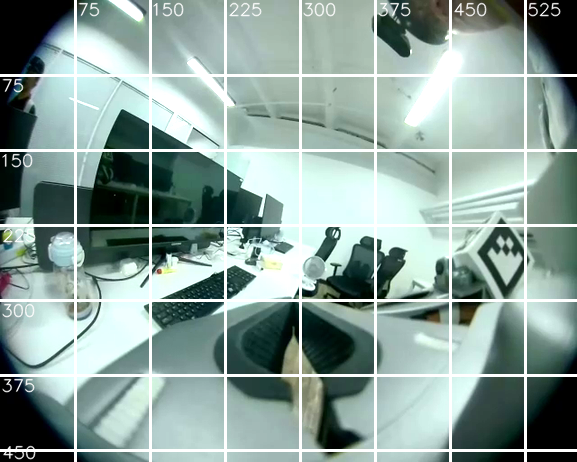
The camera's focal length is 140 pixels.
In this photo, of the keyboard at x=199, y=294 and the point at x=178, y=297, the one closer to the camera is the point at x=178, y=297.
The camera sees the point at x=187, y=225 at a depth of 0.47 meters.
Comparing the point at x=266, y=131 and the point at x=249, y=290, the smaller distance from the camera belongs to the point at x=249, y=290.
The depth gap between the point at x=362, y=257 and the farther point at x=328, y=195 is 0.71 meters.
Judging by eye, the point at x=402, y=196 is 2.39 meters from the camera.
